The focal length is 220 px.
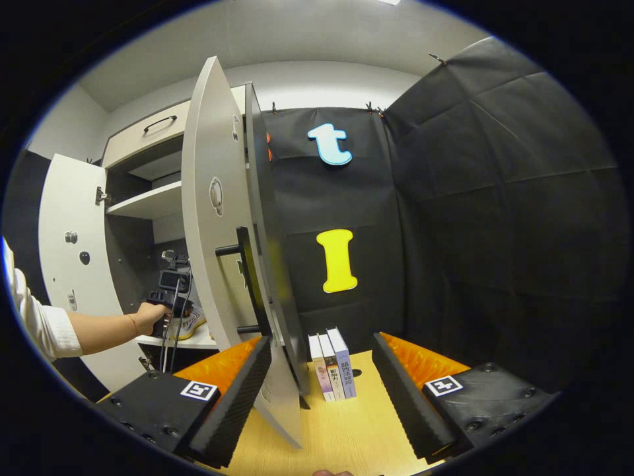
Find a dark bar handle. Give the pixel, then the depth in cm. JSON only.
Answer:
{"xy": [247, 264], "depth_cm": 19.5}

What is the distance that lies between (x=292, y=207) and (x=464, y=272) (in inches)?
31.35

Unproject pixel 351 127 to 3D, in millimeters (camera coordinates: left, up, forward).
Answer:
(-194, 706, 1034)

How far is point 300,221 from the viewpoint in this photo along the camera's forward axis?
969 mm

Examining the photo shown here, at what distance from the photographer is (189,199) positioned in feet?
0.553

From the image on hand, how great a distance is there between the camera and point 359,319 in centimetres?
99.5

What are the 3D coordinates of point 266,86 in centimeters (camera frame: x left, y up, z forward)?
(31.7, 108.0, 98.6)

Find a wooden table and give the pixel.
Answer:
[342,436]

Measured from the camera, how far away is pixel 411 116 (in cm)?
78.9

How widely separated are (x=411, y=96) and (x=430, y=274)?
37.78 inches

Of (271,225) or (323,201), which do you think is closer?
(271,225)

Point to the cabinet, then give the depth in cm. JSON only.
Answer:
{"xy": [157, 198], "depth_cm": 46.7}

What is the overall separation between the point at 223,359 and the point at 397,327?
3.782ft

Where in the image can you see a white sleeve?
(41, 317)

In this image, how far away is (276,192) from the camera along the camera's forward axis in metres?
0.955

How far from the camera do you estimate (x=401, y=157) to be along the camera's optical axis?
0.948 metres

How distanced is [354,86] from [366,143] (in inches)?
22.30

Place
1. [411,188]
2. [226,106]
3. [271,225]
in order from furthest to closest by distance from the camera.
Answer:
[411,188] → [271,225] → [226,106]

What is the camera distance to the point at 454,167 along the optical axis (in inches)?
24.75

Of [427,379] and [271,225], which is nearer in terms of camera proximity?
[427,379]

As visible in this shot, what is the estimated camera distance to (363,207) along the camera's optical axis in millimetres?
1015
